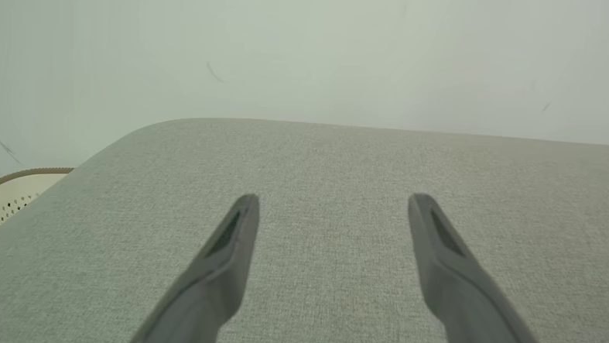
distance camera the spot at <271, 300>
22.6 cm.
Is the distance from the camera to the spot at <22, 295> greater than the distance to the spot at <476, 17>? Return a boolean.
False
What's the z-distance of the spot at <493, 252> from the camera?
25.1 cm.
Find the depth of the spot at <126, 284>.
24.3 cm.
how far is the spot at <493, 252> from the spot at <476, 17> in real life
42.2 cm.
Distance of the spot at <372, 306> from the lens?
21.9 cm.
